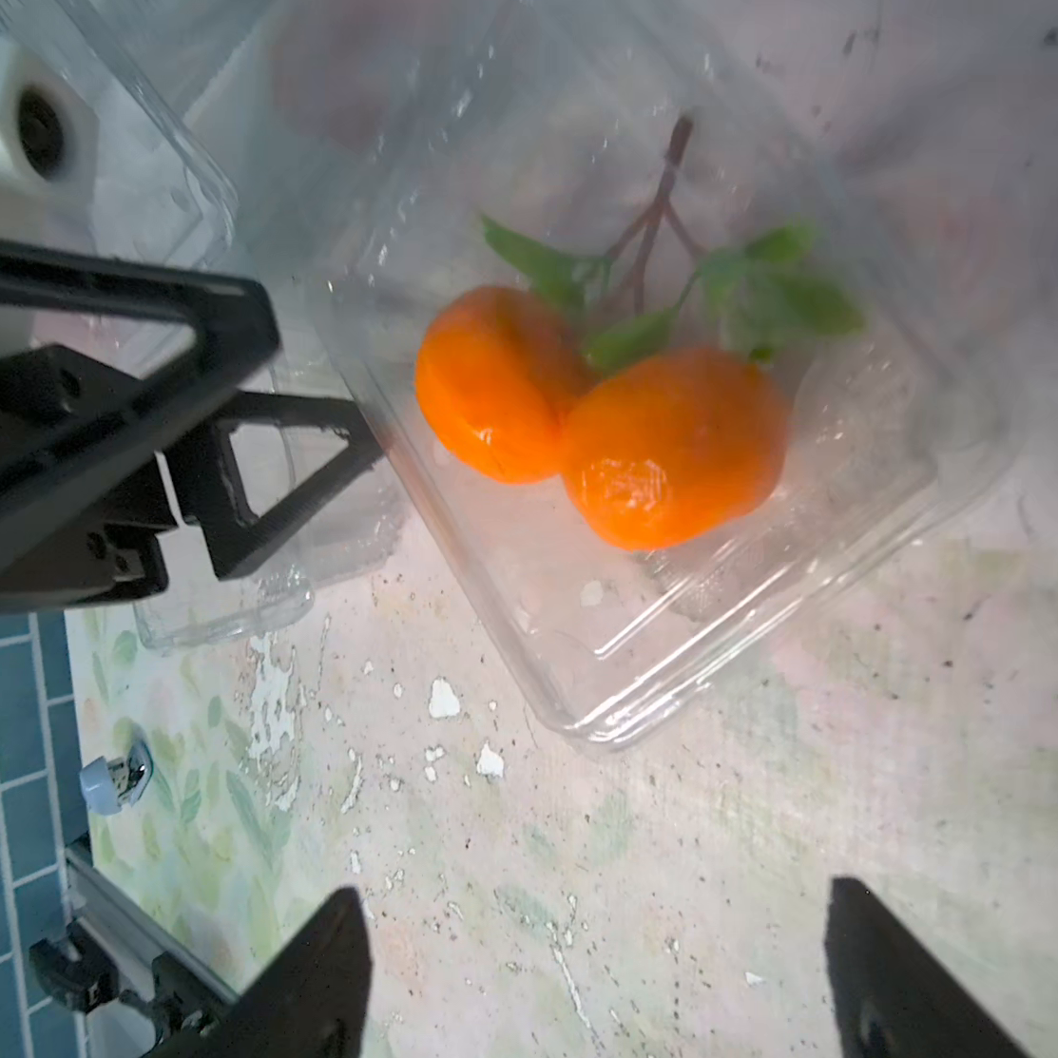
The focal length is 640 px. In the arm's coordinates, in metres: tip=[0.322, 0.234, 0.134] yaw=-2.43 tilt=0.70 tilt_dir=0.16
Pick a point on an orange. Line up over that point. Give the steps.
Orange: at (677, 434)
Where the gripper would land: (825, 681)
Gap right in the image ≈ -0.021 m
Gap up in the image ≈ 0.068 m
Image right, in the arm's axes = (cos(yaw), sin(yaw)) = (cos(-2.43), sin(-2.43)) = (-0.757, -0.653)
Image up, in the arm's axes = (-sin(yaw), cos(yaw)) = (0.653, -0.757)
Move = gap right × image right + gap up × image up = -0.021 × (-0.757, -0.653) + 0.068 × (0.653, -0.757) = (0.060, -0.038) m
Goal = tip + move = (0.322, 0.234) + (0.060, -0.038) = (0.382, 0.196) m
Length of the move = √(0.060² + (-0.038)²) = 0.071 m
Lined up before the move (within 0.02 m)? 0.071 ≥ 0.02, so no
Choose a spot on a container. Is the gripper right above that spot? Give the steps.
Container: at (575, 66)
Where the gripper would land: (825, 681)
Gap right in the image ≈ -0.090 m
Gap up in the image ≈ 0.188 m
Image right, in the arm's axes = (cos(yaw), sin(yaw)) = (cos(-2.43), sin(-2.43)) = (-0.757, -0.653)
Image up, in the arm's axes = (-sin(yaw), cos(yaw)) = (0.653, -0.757)
Move = gap right × image right + gap up × image up = -0.090 × (-0.757, -0.653) + 0.188 × (0.653, -0.757) = (0.191, -0.084) m
Goal = tip + move = (0.322, 0.234) + (0.191, -0.084) = (0.513, 0.150) m
Length of the move = √(0.191² + (-0.084)²) = 0.209 m
Lined up (within 0.02 m)? 0.209 ≥ 0.02, so no
